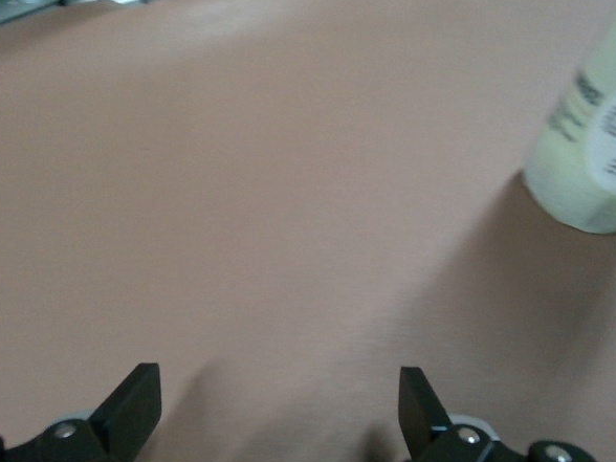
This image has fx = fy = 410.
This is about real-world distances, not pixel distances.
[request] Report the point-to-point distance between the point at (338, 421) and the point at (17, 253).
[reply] 18 cm
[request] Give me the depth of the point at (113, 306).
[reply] 19 cm
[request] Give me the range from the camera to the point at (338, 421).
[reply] 16 cm
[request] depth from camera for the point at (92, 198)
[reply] 23 cm
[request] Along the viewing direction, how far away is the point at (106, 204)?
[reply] 22 cm
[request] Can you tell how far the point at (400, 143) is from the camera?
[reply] 27 cm
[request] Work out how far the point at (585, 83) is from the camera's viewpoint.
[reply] 19 cm
